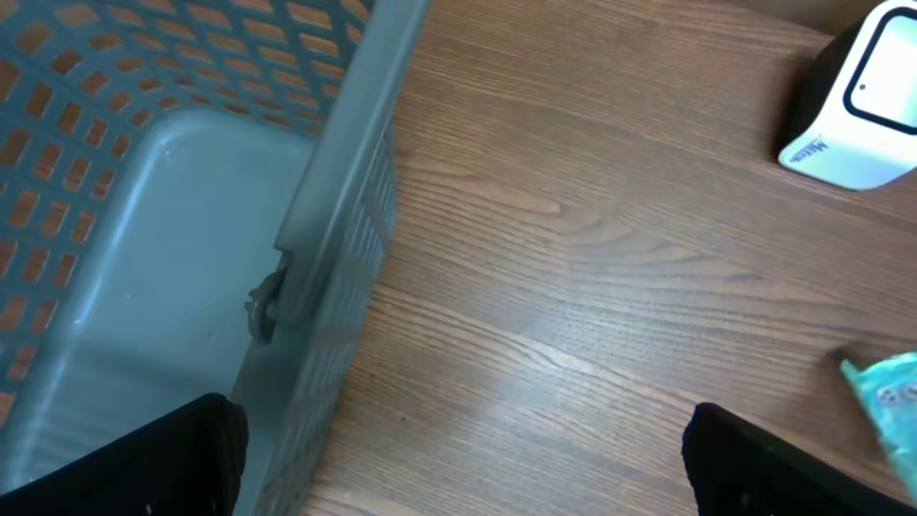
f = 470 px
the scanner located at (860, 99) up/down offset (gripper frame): Up 0.03m.
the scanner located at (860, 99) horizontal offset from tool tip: Right 0.31m.
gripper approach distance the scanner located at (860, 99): 0.31m.
